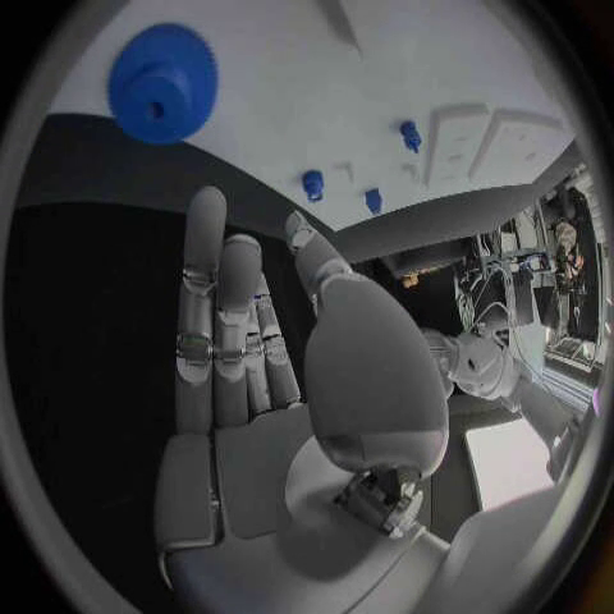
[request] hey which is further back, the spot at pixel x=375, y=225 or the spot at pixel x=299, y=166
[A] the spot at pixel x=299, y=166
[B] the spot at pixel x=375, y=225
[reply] B
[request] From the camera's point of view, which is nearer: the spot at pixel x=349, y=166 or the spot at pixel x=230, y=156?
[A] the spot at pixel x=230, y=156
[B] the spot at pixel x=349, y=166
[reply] A
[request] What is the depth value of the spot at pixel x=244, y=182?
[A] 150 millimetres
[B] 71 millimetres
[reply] A
